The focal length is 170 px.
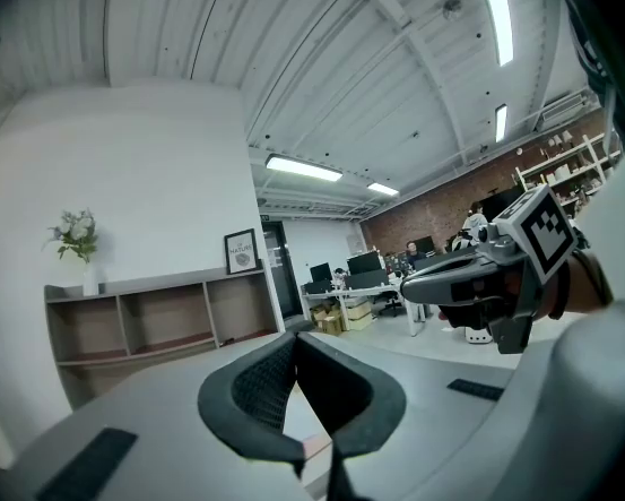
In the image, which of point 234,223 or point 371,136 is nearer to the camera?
point 234,223

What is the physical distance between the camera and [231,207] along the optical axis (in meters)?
0.828

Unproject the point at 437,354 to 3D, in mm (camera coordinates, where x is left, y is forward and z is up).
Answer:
(-1406, 1510, -1132)

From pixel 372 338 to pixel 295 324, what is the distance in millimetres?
1889

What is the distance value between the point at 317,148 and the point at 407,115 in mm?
1434

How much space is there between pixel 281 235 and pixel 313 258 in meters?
1.014

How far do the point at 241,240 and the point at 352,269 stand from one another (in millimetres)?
2515

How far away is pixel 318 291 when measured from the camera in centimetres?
367.1

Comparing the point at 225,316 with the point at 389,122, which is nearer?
the point at 225,316

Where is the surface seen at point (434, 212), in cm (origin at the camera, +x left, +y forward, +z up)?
(-343.6, 427.1, 106.9)

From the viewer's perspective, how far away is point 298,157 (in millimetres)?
2450

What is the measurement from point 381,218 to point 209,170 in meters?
5.395

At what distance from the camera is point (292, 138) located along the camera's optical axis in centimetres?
200.8

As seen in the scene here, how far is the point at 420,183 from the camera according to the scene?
4.315m

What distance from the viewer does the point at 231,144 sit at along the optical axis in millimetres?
919

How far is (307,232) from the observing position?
14.969ft

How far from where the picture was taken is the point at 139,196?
0.538m

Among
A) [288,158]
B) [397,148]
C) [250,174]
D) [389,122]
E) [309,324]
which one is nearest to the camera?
[250,174]

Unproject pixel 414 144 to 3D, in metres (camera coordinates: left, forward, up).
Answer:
(-1.908, 2.656, 1.945)

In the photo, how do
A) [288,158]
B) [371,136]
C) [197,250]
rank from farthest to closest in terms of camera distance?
[371,136], [288,158], [197,250]

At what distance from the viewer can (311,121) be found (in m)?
1.790

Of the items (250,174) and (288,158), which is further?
(288,158)

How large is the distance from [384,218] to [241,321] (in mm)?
5456
